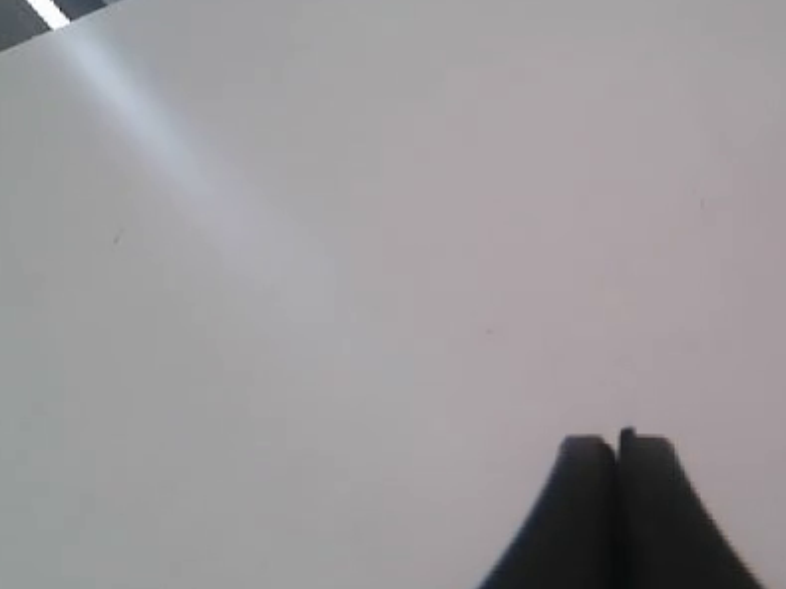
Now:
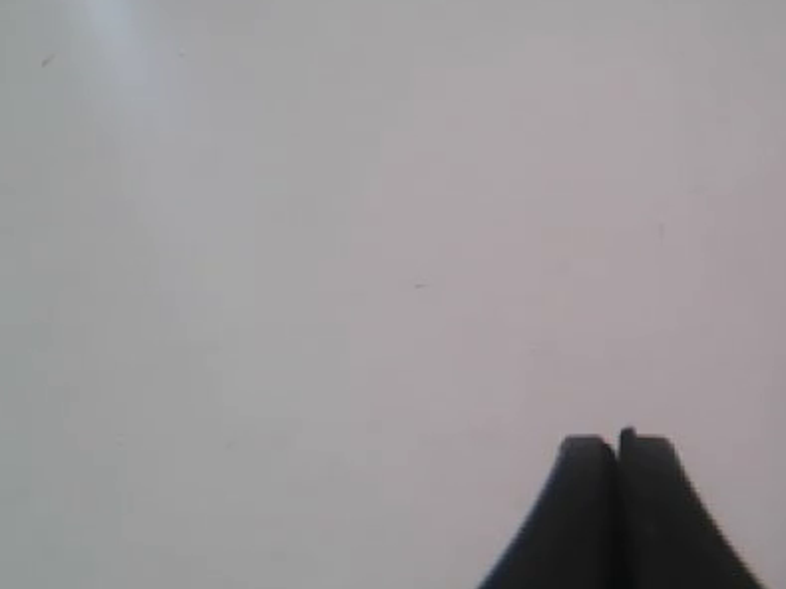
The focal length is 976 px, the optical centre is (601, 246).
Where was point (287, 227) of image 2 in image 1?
[359, 319]
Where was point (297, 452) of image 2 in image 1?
[422, 526]
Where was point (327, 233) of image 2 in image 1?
[396, 313]
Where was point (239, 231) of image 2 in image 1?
[319, 337]
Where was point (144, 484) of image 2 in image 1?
out of view
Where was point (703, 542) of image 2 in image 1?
on the gripper
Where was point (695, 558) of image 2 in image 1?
on the gripper
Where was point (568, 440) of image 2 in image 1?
on the gripper
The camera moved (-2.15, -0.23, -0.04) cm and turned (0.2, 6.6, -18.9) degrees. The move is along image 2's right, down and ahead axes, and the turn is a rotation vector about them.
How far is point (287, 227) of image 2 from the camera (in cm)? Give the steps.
Match in image 1: (359, 319)
Lens distortion: small
With the camera's turn undone = (359, 319) rotated by (-0.2, -6.6, 18.9) degrees = (226, 221)
Parallax in x = 226 - 287 = -61 px
Pixels from centre = 226 - 601 = -375 px
Depth = (focal length * move right - pixels from centre * move ahead) / parallax = (976 * (-2.15) - (-375) * (-0.04)) / (-61) = (-2098.4 - 15) / (-61) = -2113.4 / (-61) = 34.6 cm
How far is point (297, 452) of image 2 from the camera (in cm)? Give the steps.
Match in image 1: (422, 526)
Lens distortion: small
With the camera's turn undone = (422, 526) rotated by (-0.2, -6.6, 18.9) degrees = (219, 445)
Parallax in x = 219 - 297 = -78 px
Pixels from centre = 219 - 601 = -382 px
Depth = (focal length * move right - pixels from centre * move ahead) / parallax = (976 * (-2.15) - (-382) * (-0.04)) / (-78) = (-2098.4 - 15.28) / (-78) = -2113.68 / (-78) = 27.1 cm
